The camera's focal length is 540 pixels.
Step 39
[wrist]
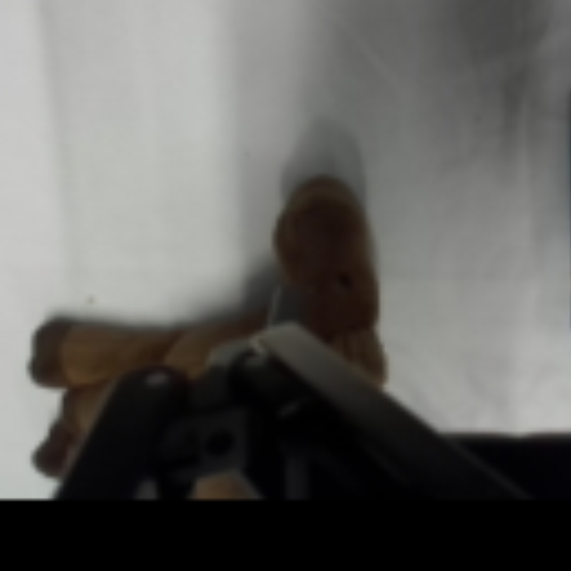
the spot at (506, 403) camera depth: 0.284 metres
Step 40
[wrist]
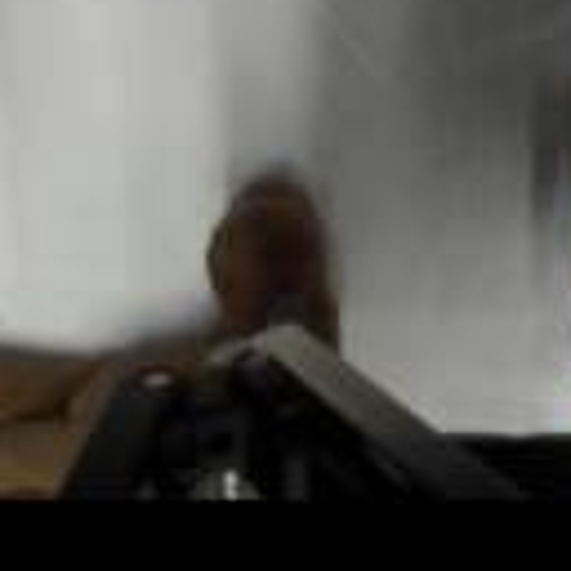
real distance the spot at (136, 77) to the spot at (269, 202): 0.078 metres
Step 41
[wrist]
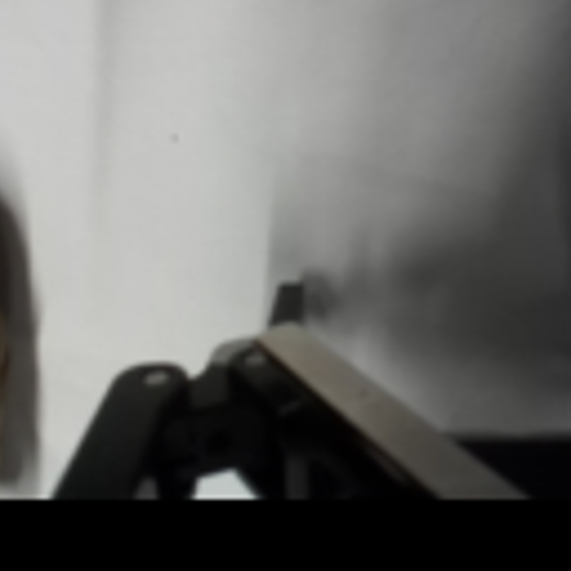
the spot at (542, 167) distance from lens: 0.131 metres
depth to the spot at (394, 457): 0.077 metres
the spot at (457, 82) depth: 0.133 metres
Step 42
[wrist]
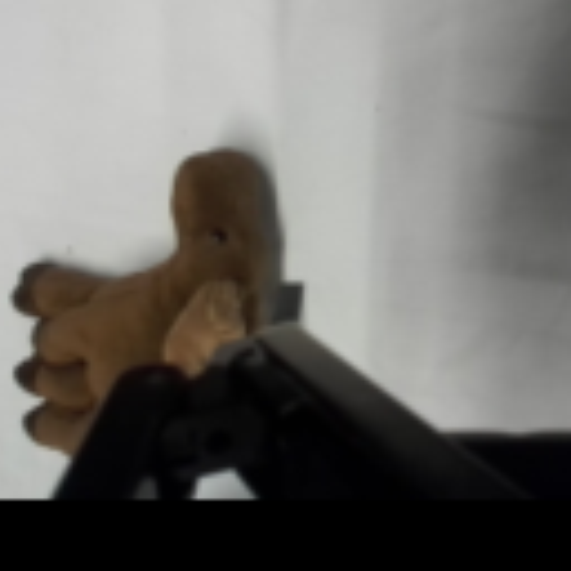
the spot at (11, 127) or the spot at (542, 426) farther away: The spot at (11, 127)
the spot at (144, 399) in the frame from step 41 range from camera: 0.101 metres
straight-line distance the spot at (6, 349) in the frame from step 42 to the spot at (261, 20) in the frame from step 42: 0.284 metres
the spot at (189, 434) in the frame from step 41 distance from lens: 0.105 metres
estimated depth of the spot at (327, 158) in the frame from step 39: 0.254 metres
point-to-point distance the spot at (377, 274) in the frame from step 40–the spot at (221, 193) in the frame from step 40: 0.071 metres
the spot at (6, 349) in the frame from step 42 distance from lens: 0.398 metres
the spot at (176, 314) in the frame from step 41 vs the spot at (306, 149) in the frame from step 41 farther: The spot at (176, 314) in the frame from step 41
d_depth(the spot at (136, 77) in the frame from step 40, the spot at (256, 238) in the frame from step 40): 0.030 metres
